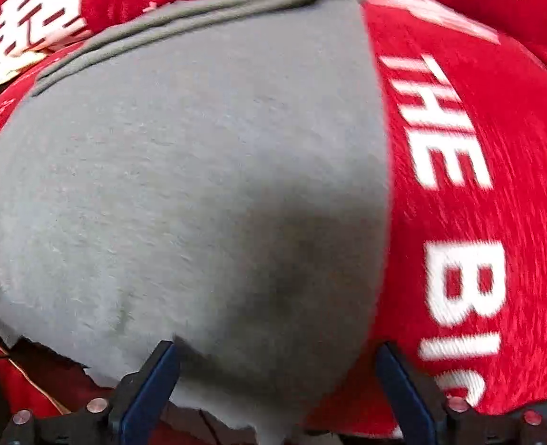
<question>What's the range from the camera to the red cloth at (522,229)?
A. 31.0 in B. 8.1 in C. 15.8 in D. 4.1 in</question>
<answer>D</answer>
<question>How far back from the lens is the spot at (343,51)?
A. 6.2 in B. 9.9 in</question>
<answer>A</answer>
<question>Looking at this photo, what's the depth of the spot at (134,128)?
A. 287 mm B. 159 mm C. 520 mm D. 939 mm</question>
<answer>B</answer>
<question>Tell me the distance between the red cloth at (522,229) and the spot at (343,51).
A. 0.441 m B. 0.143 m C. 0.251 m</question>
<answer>B</answer>
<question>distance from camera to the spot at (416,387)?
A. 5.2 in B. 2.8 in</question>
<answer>B</answer>
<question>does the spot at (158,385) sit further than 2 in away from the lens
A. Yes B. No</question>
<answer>A</answer>
